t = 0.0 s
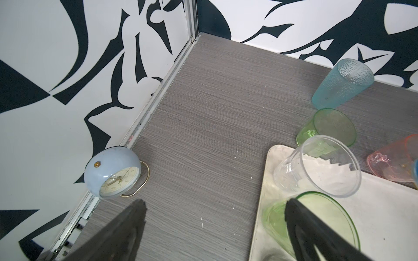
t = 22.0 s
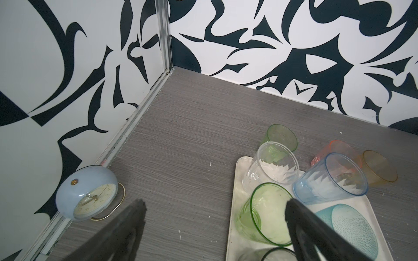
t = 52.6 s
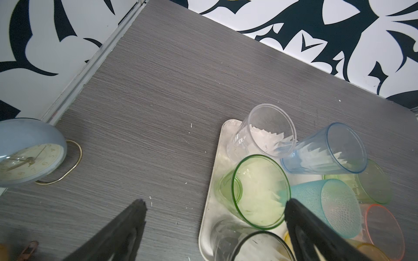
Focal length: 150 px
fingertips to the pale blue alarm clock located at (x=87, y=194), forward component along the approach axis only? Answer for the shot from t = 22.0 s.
110 mm more.
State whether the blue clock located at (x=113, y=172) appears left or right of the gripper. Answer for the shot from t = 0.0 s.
Should be left.
